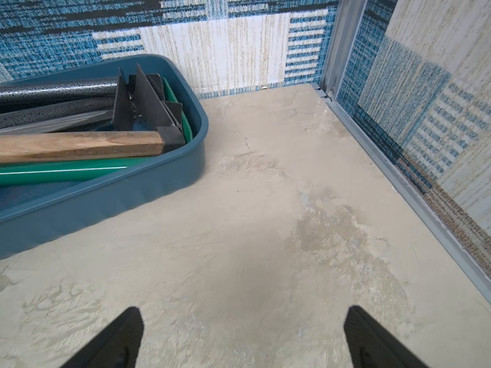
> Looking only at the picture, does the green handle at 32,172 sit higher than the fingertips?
Yes
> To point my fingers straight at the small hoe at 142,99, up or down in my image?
Up
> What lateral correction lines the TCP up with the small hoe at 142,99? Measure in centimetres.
Left by 15.3 cm
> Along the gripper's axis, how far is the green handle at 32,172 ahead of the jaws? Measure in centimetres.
15.3 cm
